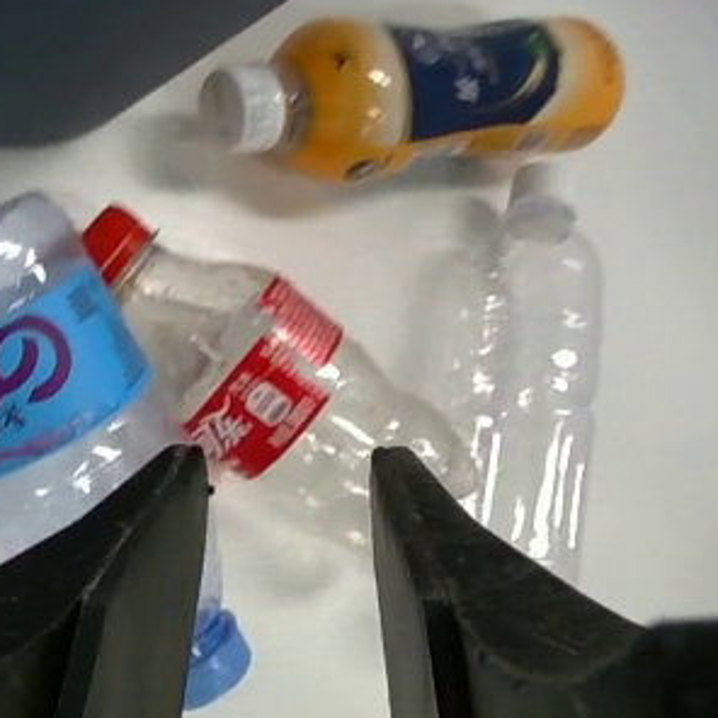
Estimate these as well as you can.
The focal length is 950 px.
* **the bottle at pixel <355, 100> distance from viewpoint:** 13.4 inches
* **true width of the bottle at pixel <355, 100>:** 2.0 inches
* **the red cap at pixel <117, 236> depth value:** 11.9 inches
